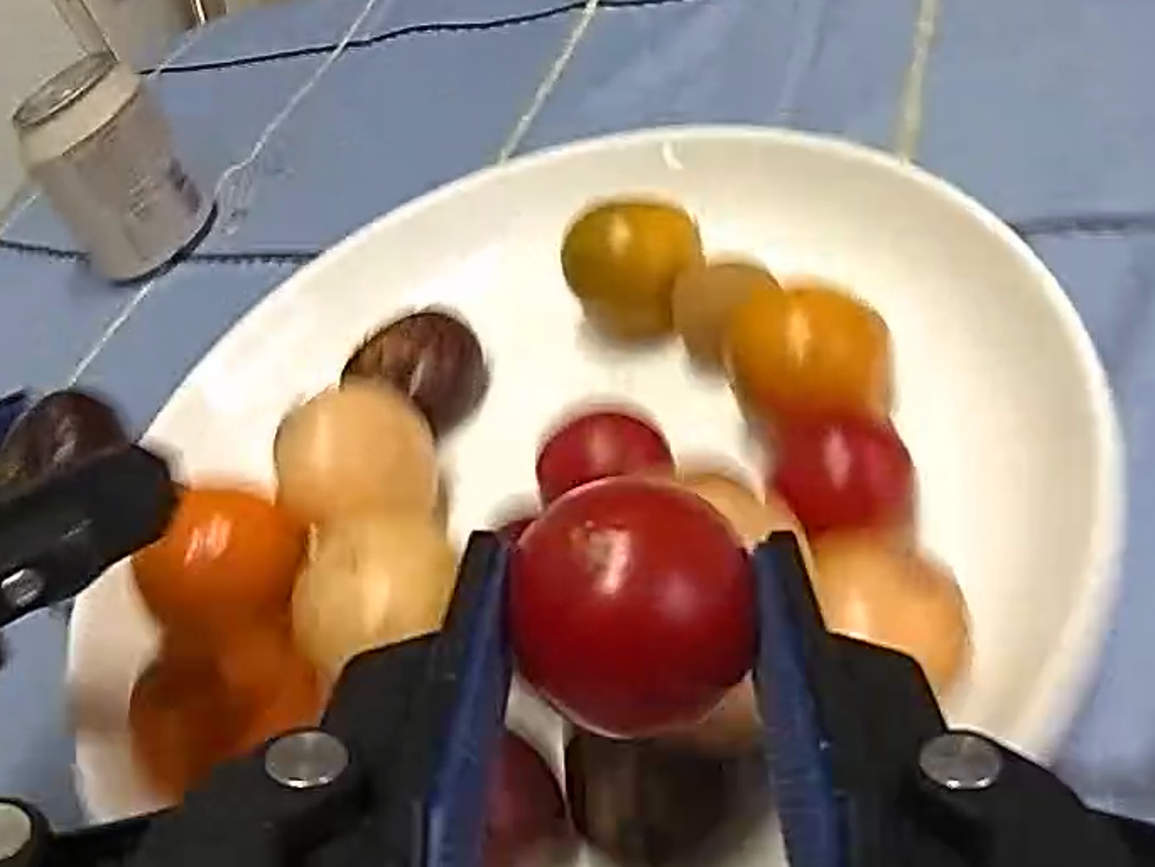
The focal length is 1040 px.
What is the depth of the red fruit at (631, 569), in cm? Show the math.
True span ≈ 3.0 cm
Edges: (631, 477), (631, 736)
Span in the image = 736 - 477 = 259 px
Distance = focal length · true span / span in the image = 1040 · 3.0 / 259 = 12.0 cm
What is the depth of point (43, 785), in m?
0.24
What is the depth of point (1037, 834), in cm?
6.6
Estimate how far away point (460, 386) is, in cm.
27.7
